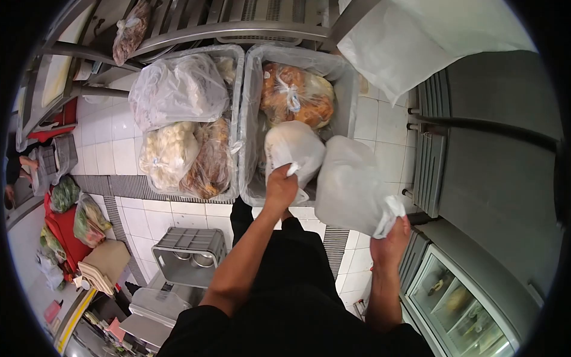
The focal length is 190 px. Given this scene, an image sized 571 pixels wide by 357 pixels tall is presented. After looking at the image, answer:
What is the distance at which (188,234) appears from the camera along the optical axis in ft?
3.93

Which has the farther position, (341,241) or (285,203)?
(341,241)

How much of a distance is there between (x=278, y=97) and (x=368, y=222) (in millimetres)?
480

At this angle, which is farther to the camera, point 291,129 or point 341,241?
point 341,241

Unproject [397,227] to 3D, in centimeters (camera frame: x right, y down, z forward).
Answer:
(18.7, 8.0, 26.1)

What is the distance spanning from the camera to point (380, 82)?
1.433ft

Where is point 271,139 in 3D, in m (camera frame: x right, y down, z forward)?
(-0.041, -0.116, 0.540)

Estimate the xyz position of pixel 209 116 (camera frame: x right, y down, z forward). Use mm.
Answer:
(-230, -191, 511)

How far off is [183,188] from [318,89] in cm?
57.1

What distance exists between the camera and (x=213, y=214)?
127.8cm

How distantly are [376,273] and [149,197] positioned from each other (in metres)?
1.58

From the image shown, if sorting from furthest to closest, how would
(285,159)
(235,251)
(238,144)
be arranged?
1. (238,144)
2. (285,159)
3. (235,251)

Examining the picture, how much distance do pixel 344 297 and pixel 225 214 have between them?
156.1cm

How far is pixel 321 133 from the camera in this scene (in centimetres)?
81.1

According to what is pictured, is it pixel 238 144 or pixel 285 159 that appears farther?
pixel 238 144

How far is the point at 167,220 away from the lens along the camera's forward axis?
127.1 cm

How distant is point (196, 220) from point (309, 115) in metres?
1.15

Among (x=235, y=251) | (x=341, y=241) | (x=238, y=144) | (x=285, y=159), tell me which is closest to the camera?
(x=235, y=251)

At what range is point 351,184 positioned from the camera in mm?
352

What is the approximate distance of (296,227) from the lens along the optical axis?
99.9 centimetres

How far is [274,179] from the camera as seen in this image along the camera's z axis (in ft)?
1.31

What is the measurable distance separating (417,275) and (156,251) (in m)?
1.93

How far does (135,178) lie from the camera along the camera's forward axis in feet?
3.79
